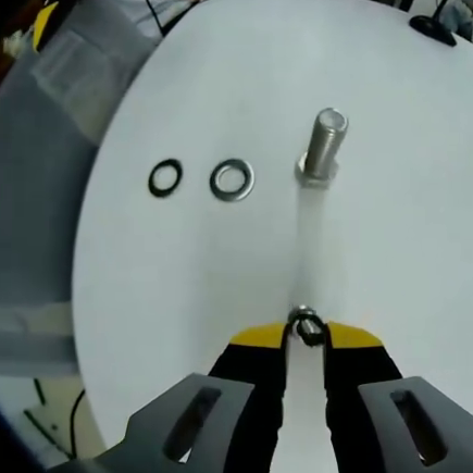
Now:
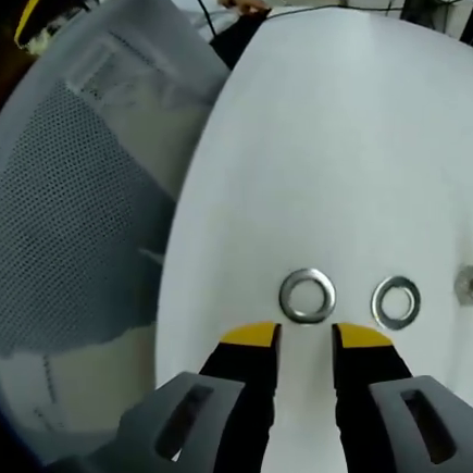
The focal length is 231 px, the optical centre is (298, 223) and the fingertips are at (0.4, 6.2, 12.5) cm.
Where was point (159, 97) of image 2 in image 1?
[118, 83]
